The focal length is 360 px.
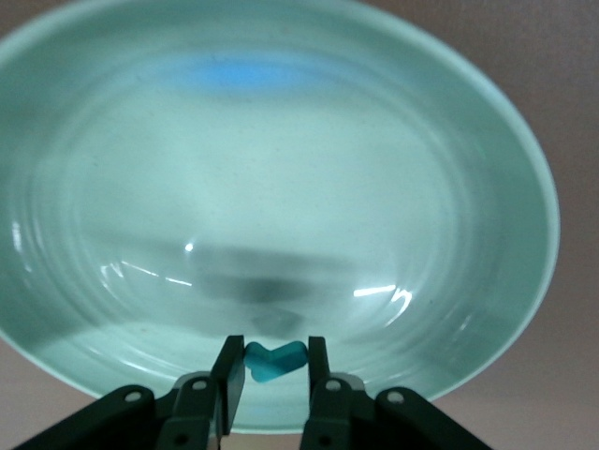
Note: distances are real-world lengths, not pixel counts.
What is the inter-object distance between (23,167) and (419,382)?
17.6cm

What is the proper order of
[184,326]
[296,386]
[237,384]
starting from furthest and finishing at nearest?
[296,386], [184,326], [237,384]

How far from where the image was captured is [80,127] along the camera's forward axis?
106 mm

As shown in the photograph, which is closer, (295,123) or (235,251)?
(295,123)

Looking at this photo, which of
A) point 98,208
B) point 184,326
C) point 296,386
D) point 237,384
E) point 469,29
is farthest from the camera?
point 296,386

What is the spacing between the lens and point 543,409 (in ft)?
0.77

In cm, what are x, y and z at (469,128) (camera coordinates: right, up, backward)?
(4.5, 2.6, -9.8)

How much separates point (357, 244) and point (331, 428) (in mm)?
68

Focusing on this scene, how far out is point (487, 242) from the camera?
0.13 meters

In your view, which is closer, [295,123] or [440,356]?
[295,123]

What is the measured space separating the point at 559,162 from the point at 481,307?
60mm

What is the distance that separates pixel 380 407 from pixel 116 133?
0.12 meters

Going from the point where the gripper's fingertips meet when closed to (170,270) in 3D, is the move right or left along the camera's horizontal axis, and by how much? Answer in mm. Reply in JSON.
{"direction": "left", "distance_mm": 43}

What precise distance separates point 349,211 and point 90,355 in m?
0.13

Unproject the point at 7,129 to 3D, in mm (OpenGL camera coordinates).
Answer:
(-79, 26, -96)

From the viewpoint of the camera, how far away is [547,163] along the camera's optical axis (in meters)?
0.12

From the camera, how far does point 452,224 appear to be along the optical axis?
13.1 cm

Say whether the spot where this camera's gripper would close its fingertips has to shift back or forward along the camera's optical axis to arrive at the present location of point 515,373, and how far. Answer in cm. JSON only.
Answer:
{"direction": "forward", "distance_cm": 4.3}

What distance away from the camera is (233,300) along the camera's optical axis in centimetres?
15.9

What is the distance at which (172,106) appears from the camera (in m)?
0.11

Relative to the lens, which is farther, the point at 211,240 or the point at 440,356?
the point at 440,356

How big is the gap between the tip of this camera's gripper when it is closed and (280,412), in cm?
4.8

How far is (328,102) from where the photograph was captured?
0.345ft

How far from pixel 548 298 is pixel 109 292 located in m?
0.20

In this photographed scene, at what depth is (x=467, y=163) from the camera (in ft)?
0.36

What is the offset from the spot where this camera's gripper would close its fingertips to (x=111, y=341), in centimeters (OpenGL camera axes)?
(-7.7, 0.6, -0.3)

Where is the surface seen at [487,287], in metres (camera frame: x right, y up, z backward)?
(0.071, -0.023, -0.137)
